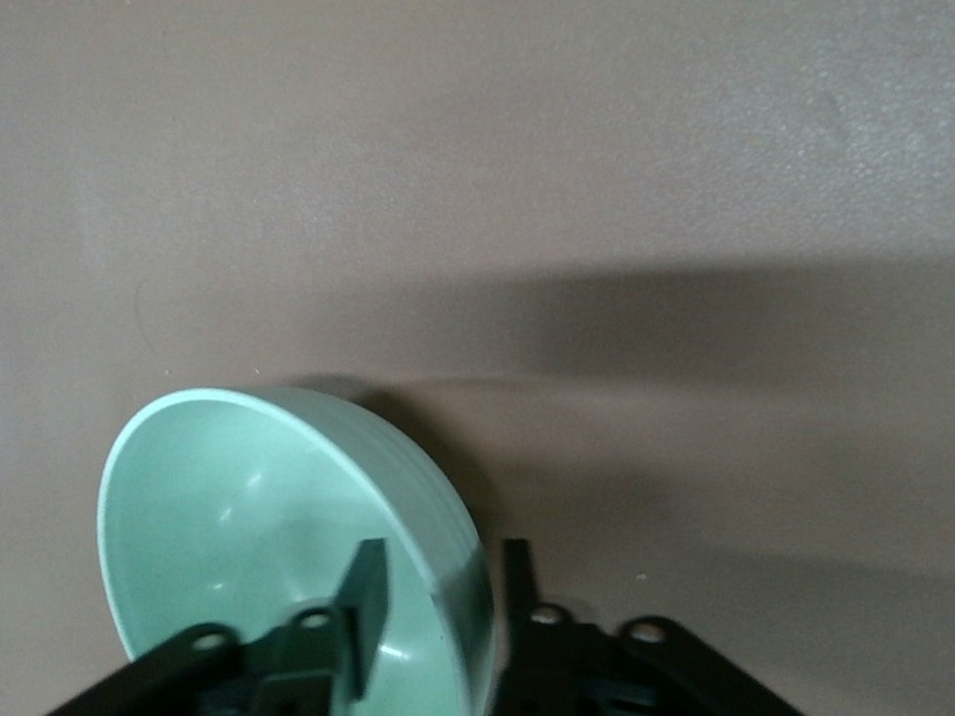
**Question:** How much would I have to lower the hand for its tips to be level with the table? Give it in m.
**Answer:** About 0.023 m.

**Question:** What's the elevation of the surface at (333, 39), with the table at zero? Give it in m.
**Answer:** About 0.000 m.

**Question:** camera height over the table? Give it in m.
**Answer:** About 0.149 m.

